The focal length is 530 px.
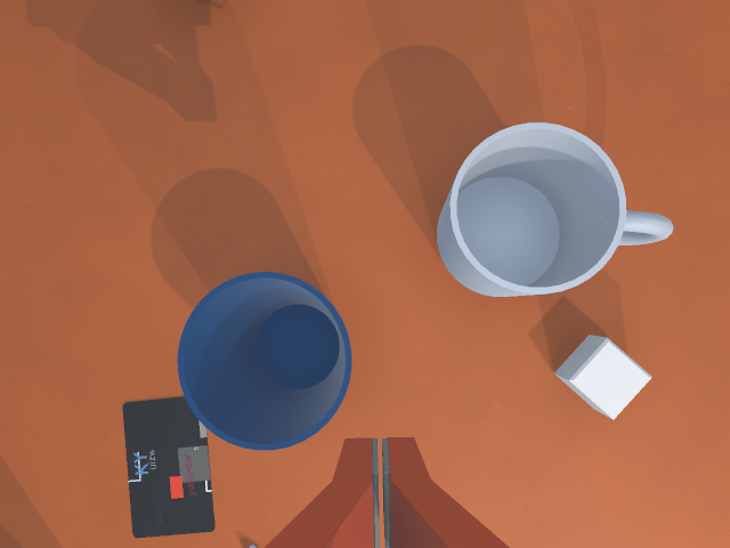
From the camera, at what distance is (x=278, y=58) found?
1.155 feet

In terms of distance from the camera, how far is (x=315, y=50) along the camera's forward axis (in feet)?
1.15

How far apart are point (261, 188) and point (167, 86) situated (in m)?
0.10

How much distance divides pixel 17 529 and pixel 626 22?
510 mm

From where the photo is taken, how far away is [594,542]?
1.054 feet

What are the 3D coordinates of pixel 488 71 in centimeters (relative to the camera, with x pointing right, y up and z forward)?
(7.9, 13.0, 34.2)

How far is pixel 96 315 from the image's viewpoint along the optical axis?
1.151 ft

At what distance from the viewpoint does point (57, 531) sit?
0.34 meters

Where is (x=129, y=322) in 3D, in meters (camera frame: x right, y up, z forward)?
(-0.155, -0.032, 0.349)

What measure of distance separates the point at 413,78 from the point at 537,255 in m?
0.14

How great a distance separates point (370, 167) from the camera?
34.4 centimetres

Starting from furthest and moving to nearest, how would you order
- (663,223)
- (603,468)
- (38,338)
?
(38,338) > (603,468) > (663,223)

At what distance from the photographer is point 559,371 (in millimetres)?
321

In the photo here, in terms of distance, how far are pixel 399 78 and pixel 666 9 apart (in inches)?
6.80

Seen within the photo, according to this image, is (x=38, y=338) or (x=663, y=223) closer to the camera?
(x=663, y=223)

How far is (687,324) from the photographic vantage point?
32.5cm
